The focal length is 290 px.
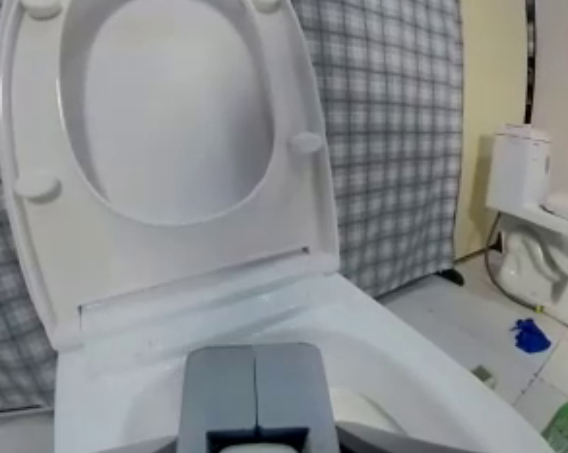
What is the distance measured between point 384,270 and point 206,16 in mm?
881

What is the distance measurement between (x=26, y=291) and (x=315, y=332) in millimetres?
577

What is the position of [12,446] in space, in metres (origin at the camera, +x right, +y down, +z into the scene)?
(-0.663, 0.525, 0.406)

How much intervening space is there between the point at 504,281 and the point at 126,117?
140.3 cm

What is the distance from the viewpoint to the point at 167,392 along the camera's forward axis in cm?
23.7

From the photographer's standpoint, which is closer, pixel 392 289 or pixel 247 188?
pixel 247 188

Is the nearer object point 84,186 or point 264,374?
point 264,374

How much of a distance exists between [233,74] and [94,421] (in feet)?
1.33

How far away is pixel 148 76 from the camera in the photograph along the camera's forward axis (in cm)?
31.0

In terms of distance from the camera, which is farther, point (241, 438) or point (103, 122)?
point (103, 122)

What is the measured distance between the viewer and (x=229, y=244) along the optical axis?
0.33 metres

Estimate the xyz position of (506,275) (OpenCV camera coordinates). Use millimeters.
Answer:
(947, 175, 1096)

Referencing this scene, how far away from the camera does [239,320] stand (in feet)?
0.98

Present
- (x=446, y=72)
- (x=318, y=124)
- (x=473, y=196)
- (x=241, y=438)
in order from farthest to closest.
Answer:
(x=473, y=196) → (x=446, y=72) → (x=318, y=124) → (x=241, y=438)

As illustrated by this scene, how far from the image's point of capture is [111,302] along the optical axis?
0.890 ft

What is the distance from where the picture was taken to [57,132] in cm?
22.3

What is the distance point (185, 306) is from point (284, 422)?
0.24 meters

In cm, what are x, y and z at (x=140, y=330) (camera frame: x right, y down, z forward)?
(-14.7, 10.5, 26.5)

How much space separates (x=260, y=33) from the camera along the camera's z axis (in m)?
0.32

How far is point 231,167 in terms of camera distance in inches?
14.45

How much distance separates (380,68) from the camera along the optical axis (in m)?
0.75

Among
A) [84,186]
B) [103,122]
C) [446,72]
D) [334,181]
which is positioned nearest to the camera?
[84,186]

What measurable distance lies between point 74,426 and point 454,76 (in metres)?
1.28
